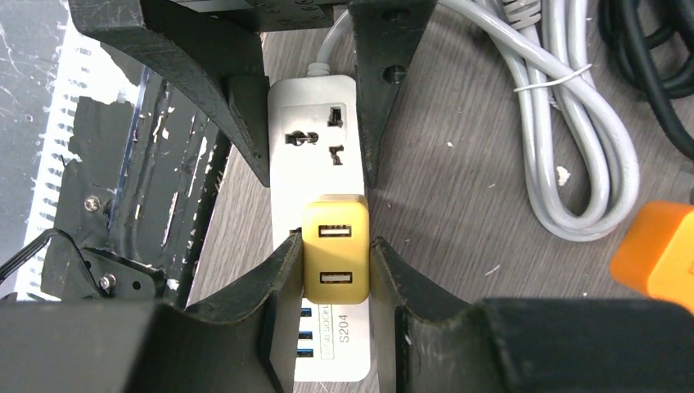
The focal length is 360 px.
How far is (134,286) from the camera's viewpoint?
0.238 m

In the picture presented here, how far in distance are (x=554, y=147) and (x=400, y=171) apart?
84 mm

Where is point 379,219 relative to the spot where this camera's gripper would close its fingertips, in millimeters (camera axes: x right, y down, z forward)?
(25, -7, 64)

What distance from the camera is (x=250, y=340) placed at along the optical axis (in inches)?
2.41

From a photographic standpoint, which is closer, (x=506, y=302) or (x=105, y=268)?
(x=506, y=302)

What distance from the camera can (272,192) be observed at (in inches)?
7.38

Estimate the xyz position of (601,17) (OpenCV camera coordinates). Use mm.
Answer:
(134, -95, 182)

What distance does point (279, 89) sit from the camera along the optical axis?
0.600 ft

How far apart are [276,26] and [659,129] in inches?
7.92

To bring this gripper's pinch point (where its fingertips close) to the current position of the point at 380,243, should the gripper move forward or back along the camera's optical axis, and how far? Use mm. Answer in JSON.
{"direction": "back", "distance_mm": 18}

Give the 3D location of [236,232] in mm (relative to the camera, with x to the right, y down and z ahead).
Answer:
(-69, 21, 231)

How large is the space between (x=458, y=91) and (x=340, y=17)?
0.258 feet

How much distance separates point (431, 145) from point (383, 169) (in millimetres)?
31

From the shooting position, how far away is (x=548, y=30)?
0.549 ft

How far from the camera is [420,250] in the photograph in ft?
0.691

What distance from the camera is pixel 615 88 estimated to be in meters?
0.185

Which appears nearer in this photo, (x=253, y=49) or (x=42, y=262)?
(x=253, y=49)

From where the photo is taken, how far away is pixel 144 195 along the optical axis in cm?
23.9

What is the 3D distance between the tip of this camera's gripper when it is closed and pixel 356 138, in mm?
59

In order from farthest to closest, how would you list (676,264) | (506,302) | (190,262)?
(190,262) > (676,264) > (506,302)

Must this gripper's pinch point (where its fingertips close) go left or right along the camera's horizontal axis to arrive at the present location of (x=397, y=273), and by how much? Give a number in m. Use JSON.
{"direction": "right", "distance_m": 0.018}

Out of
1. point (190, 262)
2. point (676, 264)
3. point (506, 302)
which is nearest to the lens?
point (506, 302)

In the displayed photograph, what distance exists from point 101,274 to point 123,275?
0.018 metres

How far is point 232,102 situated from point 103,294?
18.6 centimetres

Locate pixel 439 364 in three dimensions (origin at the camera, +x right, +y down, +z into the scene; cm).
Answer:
(1.4, 2.4, 5.1)

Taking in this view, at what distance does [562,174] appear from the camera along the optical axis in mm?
192
